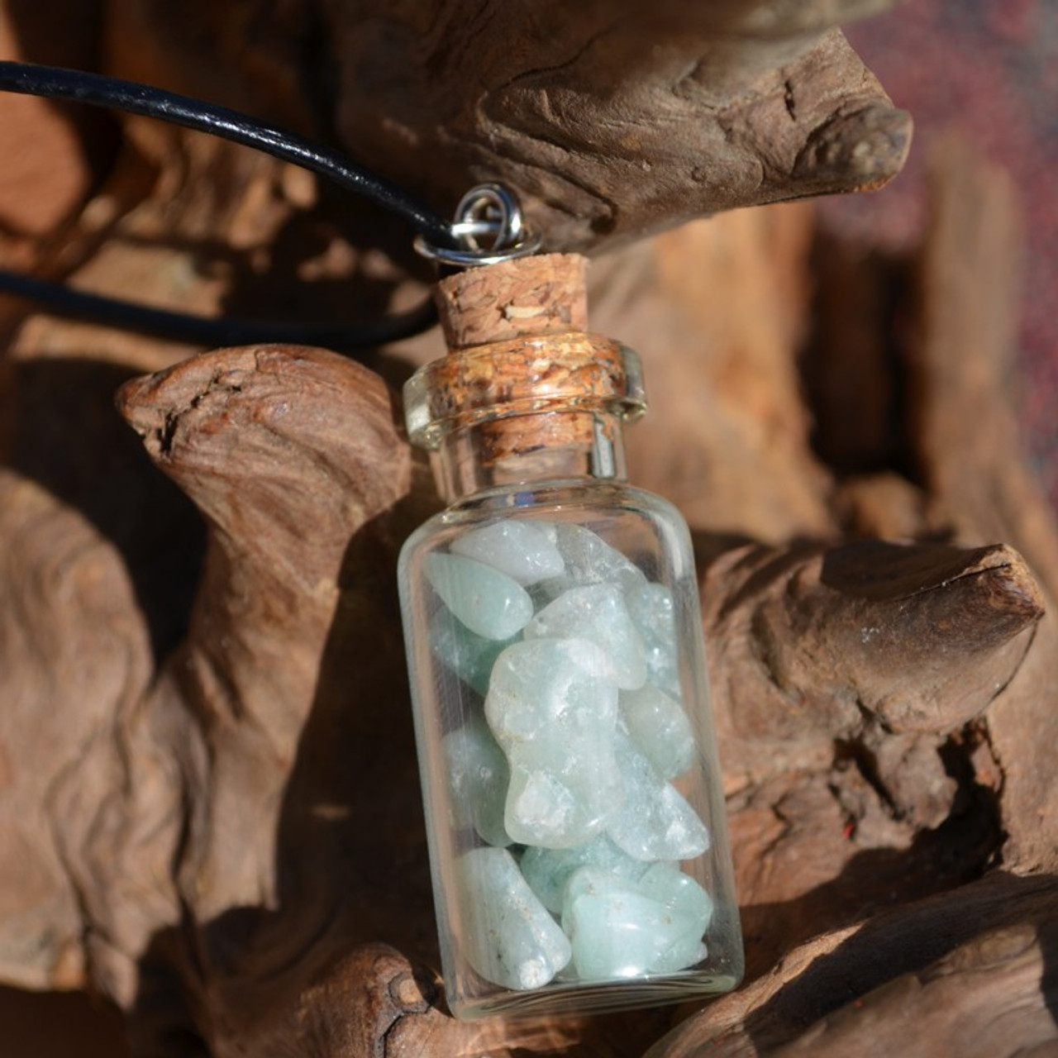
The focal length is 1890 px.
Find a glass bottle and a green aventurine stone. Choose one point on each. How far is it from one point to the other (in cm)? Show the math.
Glass bottle: at (558, 692), depth ≈ 9.5 cm
Green aventurine stone: at (556, 741), depth ≈ 9.6 cm
Offset across the image ≈ 0.3 cm
Depth offset = 9.6 - 9.5 = 0.1 cm
Distance = √(offset across the image² + depth offset²) = √(0.3² + 0.1²) = 0.3 cm
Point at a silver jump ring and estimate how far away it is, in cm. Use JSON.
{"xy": [486, 222], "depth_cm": 10.6}
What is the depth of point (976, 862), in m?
0.105
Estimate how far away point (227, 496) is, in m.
0.105
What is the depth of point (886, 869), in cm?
10.6
